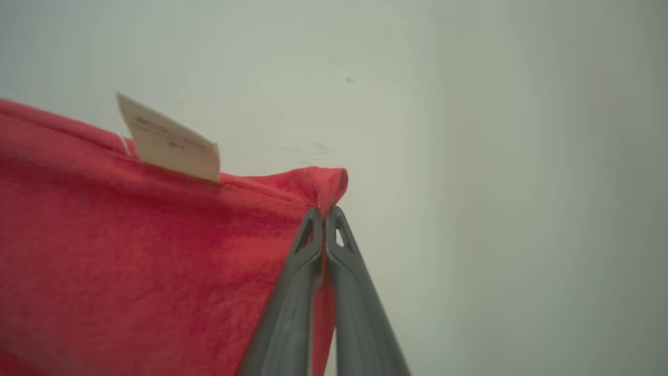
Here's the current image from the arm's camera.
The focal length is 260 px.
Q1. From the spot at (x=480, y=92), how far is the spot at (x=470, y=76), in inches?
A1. 1.0

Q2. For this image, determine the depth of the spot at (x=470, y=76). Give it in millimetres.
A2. 318

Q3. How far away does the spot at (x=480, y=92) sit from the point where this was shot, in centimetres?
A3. 31.4

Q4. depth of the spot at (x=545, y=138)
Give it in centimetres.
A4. 29.6

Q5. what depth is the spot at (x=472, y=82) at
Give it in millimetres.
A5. 316

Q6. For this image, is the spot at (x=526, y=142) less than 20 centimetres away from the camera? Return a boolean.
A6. false

